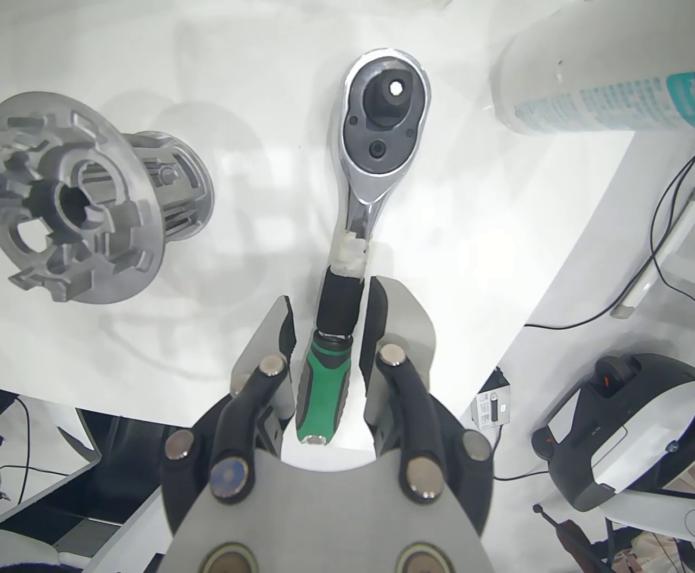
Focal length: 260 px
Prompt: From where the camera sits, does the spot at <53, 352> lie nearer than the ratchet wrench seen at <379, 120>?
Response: No

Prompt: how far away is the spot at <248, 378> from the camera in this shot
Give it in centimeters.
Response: 8.4

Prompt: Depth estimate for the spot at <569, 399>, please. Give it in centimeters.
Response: 99.8

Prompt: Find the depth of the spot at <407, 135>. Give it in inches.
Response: 3.4

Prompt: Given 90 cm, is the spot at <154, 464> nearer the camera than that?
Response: Yes

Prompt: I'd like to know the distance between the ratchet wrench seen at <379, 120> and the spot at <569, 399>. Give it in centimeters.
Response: 138.3

